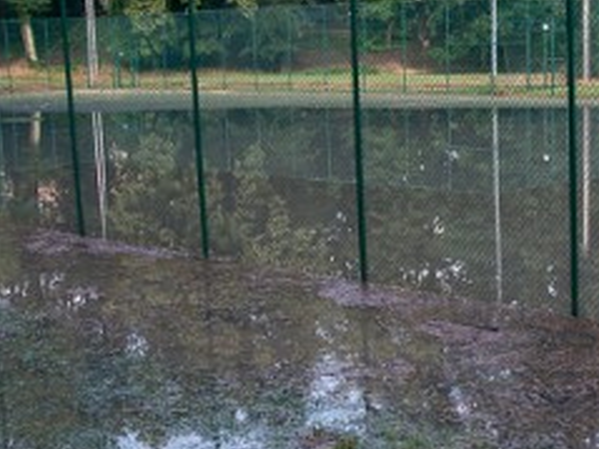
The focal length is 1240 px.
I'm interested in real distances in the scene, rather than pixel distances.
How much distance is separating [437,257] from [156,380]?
172 inches

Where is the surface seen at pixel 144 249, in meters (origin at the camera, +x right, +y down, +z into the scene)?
(-1.46, 0.24, 12.15)

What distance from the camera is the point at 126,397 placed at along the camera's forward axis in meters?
7.26

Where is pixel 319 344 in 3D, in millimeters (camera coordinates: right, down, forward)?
(135, 788, 8166)

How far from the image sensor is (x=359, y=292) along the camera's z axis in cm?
974

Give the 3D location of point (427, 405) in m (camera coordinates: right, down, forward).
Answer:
(0.70, 0.99, 6.73)

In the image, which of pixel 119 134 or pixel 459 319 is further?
pixel 119 134

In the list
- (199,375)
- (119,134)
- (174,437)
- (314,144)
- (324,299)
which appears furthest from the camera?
(119,134)

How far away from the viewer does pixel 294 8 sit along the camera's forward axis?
39.3m

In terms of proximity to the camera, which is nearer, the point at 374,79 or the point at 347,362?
the point at 347,362

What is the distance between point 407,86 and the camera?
37.1 metres

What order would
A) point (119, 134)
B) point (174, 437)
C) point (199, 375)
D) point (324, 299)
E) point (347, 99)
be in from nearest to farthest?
point (174, 437), point (199, 375), point (324, 299), point (119, 134), point (347, 99)

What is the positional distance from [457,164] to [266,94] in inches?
792

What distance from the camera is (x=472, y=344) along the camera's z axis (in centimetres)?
790

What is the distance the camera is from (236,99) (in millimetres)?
37632

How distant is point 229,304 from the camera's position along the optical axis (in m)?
9.53

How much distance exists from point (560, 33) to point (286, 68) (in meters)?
9.14

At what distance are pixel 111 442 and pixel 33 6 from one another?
4048 cm

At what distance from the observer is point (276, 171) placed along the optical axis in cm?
1900

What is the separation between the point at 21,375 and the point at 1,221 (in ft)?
22.5

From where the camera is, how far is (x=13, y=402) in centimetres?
731

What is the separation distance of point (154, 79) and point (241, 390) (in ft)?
119
